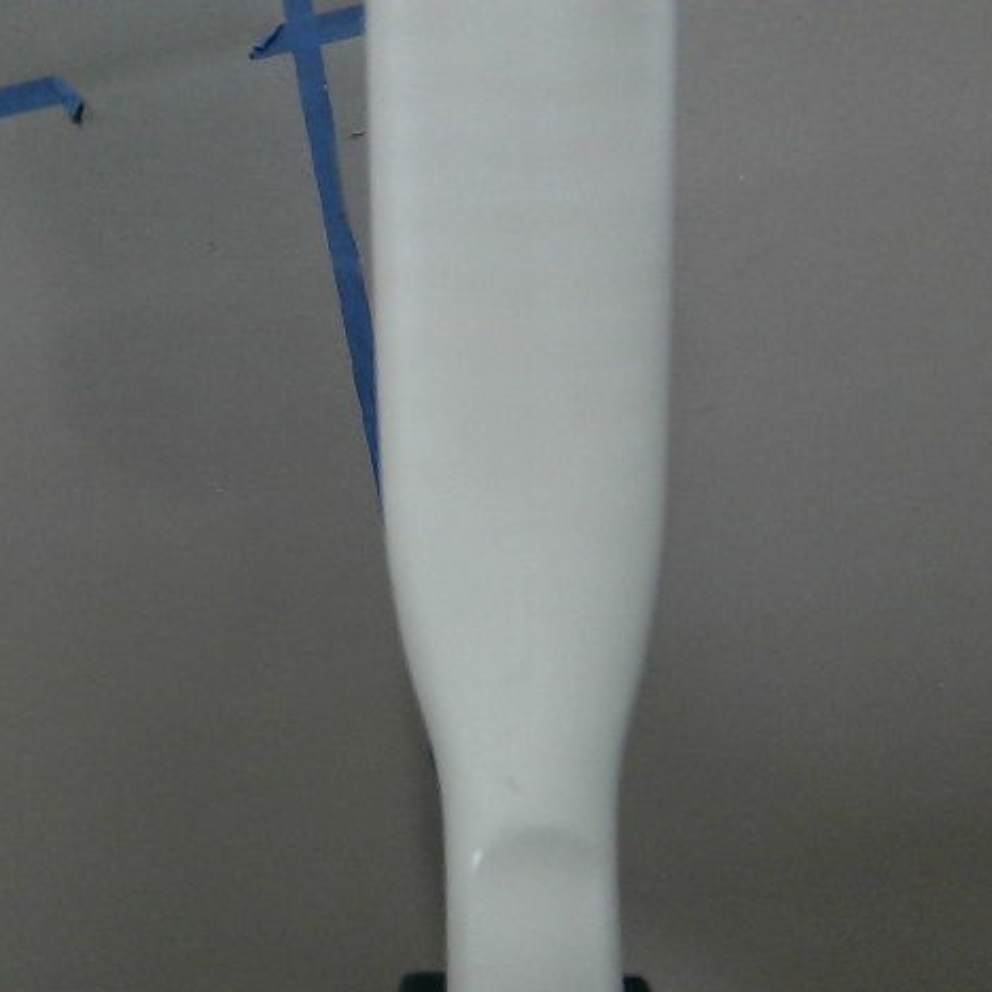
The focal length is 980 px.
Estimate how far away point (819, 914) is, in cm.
35.4
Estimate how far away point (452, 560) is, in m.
0.123
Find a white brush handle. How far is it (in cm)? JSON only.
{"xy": [522, 121], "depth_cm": 11.7}
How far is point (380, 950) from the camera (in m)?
0.363
